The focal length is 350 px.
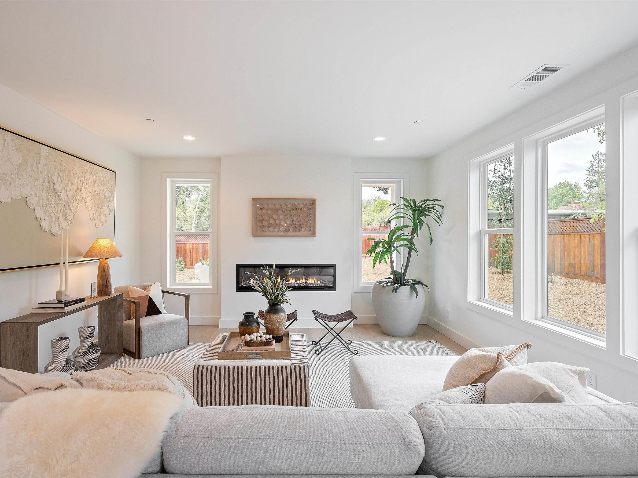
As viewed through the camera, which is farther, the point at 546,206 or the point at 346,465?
the point at 546,206

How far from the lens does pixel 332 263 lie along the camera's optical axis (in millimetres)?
5076

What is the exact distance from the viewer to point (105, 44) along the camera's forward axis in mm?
2027

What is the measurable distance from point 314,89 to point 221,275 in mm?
3080

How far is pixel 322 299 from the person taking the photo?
505cm

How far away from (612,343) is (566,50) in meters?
1.89

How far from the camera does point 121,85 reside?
2.57m

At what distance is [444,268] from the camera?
483 cm

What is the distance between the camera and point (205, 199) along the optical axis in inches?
204

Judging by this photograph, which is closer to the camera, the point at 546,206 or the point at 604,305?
the point at 604,305

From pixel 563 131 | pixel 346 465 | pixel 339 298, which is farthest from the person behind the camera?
pixel 339 298

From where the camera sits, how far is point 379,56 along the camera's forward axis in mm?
2256

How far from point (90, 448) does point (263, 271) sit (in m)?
4.06

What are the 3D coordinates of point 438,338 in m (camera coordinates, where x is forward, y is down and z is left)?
(4.59, 1.30, -1.55)

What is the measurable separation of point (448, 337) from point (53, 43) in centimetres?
488

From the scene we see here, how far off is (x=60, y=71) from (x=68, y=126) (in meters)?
1.19

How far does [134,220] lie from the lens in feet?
15.8

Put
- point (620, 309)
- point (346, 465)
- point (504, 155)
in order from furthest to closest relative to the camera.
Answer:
point (504, 155) → point (620, 309) → point (346, 465)

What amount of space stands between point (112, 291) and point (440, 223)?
4.11 metres

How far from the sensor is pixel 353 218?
5.24 meters

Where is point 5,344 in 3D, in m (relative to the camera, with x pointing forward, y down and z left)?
(2.40, 0.76, 2.26)

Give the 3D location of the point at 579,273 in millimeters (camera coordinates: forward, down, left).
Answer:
(2769, 264, -2007)

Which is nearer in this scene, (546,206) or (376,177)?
(546,206)
